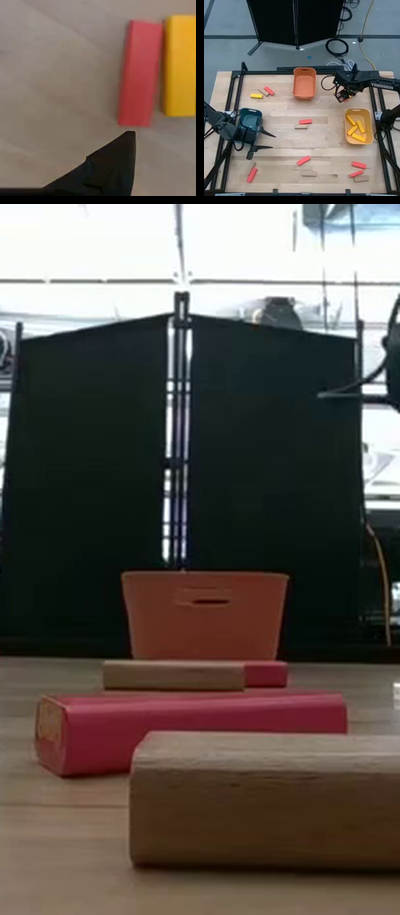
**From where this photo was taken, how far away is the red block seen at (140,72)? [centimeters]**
17.5 centimetres

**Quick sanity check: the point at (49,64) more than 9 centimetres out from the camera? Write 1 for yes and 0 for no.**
1

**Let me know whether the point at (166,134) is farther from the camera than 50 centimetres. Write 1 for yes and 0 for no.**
0

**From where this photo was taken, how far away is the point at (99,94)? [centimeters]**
19.0 centimetres

